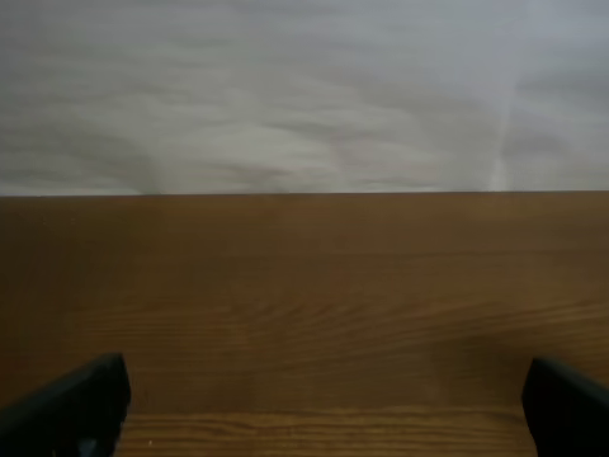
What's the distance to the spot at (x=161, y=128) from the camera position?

620 millimetres

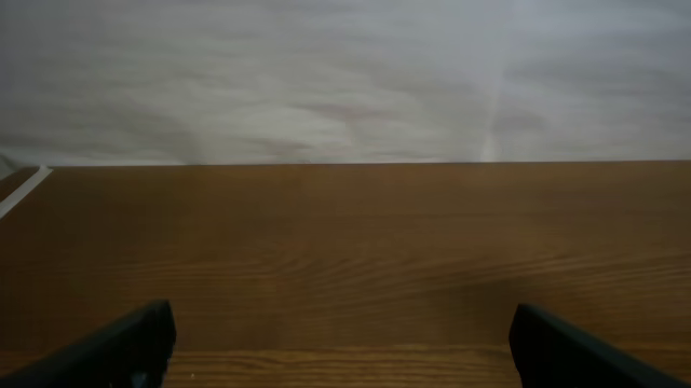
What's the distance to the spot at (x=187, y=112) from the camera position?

613 millimetres

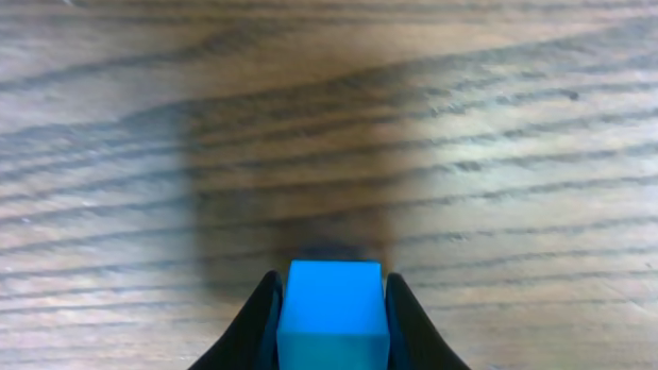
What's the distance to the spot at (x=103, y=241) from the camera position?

99 millimetres

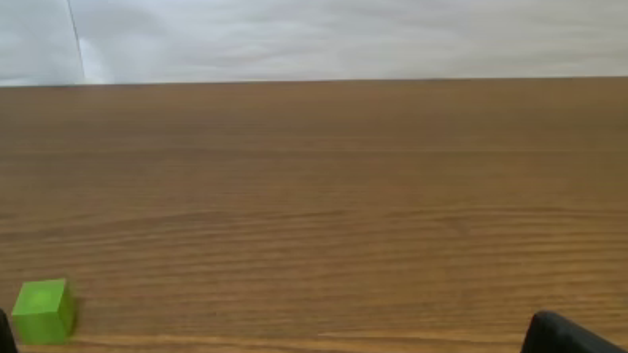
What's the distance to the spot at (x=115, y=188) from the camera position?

435 millimetres

